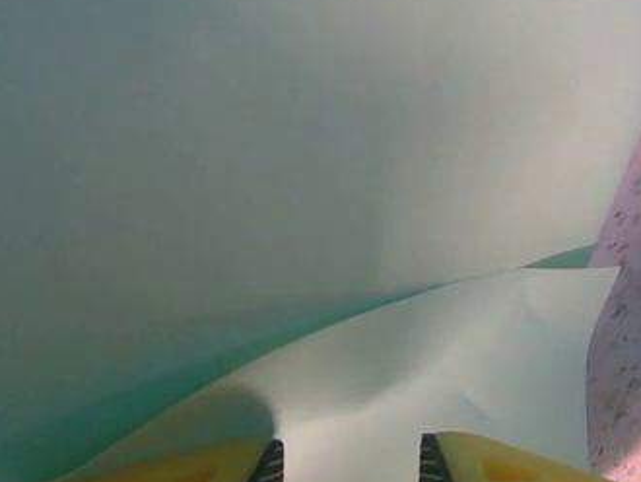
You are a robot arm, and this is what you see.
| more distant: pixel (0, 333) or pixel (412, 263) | pixel (412, 263) |
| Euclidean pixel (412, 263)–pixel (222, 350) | 2.6 centimeters |
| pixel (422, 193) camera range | 8.7 centimeters |
